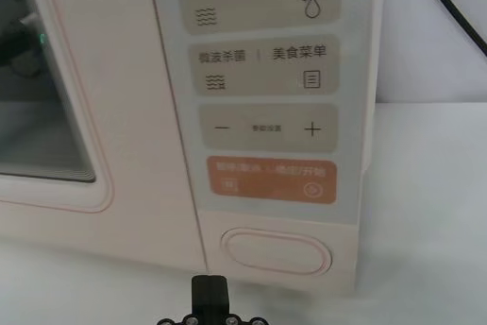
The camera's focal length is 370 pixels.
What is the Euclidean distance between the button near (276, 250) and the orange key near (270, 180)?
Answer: about 4.4 cm
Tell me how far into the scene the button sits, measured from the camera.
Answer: about 19.3 cm
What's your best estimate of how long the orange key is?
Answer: about 5.9 cm
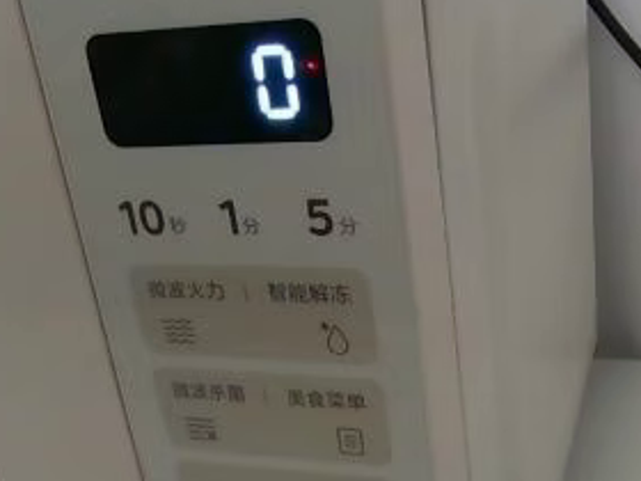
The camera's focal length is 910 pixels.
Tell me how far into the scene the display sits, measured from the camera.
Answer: about 18.2 cm
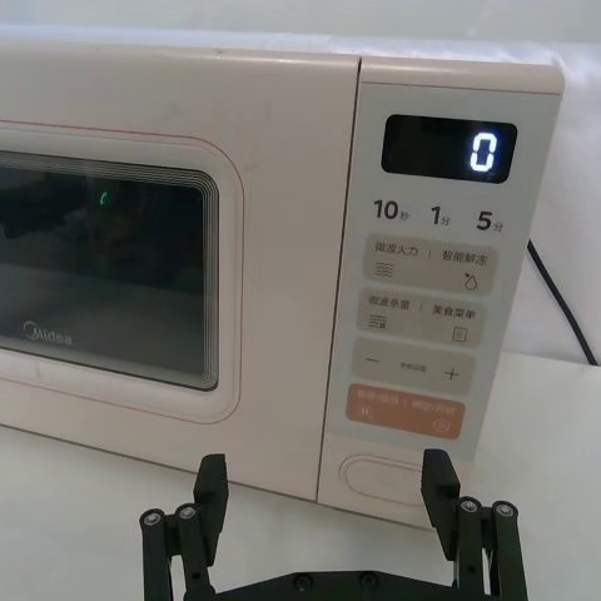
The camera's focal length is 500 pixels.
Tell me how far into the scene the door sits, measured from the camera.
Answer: about 28.5 cm
